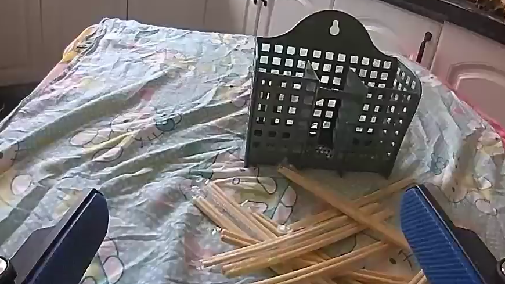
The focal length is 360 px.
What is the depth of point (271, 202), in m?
0.327
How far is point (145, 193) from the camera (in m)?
0.309
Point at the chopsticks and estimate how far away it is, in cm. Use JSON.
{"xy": [325, 244], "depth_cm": 27.4}
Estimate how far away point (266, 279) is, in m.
0.226
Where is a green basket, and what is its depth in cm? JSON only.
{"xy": [331, 99], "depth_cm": 35.9}
